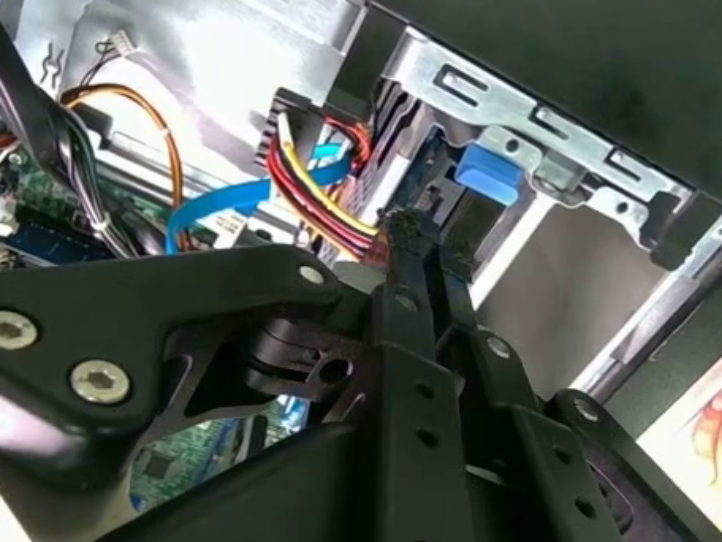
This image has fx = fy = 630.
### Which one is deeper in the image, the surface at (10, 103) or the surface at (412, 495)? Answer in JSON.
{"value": "surface at (10, 103)"}

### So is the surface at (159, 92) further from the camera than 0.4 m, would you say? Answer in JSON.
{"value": false}

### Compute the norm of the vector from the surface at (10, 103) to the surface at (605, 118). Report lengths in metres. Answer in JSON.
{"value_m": 0.167}

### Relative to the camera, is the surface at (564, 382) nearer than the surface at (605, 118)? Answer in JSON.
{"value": false}

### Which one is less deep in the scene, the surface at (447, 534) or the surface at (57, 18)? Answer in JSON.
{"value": "surface at (447, 534)"}

